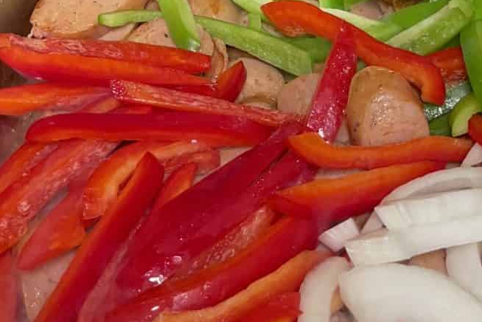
What's the z-distance of the sliced white onion at (471, 232) from the camera, in centimetres? 33
How far does the red bell pepper strip at (149, 128) extend at its longest, in centimetres? 7
